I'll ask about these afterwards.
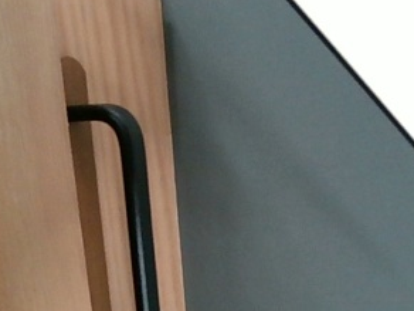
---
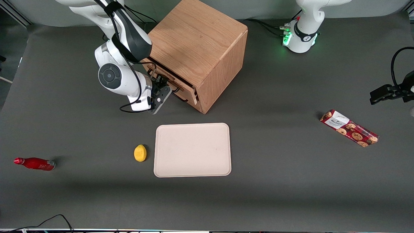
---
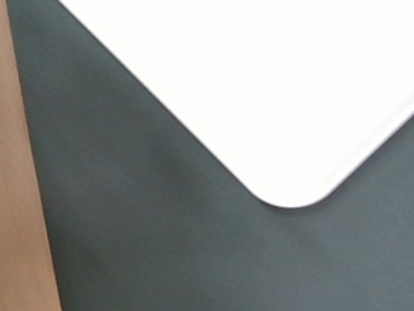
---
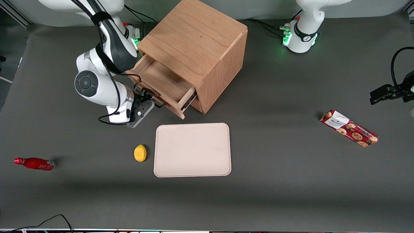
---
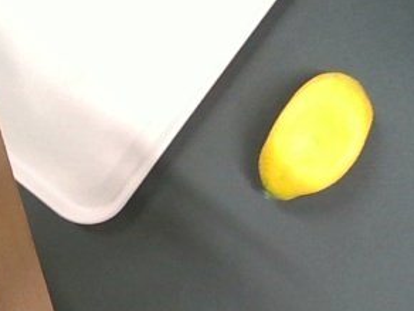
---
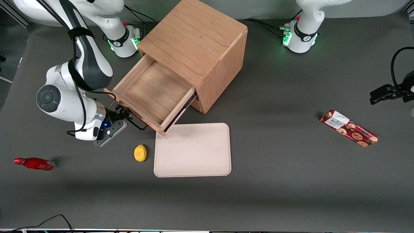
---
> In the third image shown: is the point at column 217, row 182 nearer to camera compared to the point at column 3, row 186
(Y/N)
N
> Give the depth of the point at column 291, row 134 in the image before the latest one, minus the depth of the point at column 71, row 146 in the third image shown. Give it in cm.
-5.6 centimeters
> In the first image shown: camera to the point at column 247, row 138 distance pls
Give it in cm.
36.0 centimeters
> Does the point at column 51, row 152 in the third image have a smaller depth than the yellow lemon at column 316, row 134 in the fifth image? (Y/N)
N
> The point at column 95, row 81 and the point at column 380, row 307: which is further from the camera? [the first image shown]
the point at column 380, row 307
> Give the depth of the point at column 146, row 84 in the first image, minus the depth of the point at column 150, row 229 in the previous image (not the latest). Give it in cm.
-5.3 centimeters
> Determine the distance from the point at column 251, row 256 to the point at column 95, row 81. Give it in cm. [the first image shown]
16.7 centimeters
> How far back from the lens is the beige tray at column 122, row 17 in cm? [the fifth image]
37.9 centimeters
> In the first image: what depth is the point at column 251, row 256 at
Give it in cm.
37.1 centimeters
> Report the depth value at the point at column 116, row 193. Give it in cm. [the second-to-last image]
38.8 centimeters
